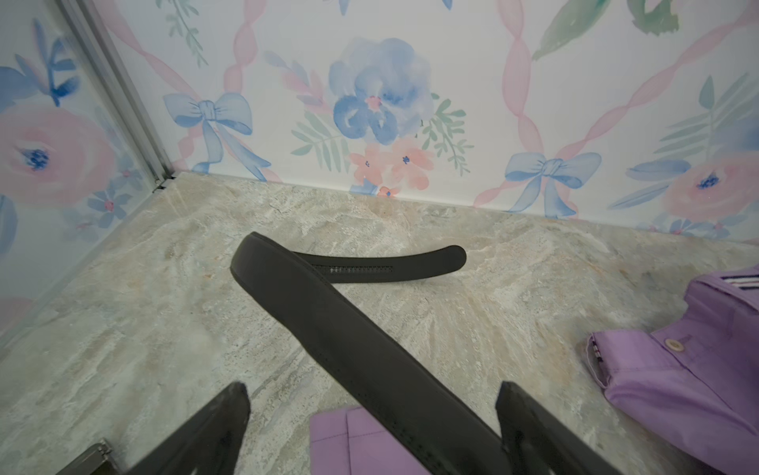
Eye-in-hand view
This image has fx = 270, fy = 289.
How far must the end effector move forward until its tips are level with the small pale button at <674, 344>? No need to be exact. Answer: The fingertips would draw even with the small pale button at <674, 344> after a forward move of 14 centimeters.
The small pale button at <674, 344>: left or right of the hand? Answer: To line up with the small pale button at <674, 344>, the gripper must shift right.
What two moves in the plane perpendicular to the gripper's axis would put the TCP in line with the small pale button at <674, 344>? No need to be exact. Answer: To line the gripper up with the small pale button at <674, 344> in its own frame, it should move 32 centimeters to the right and 13 centimeters down.
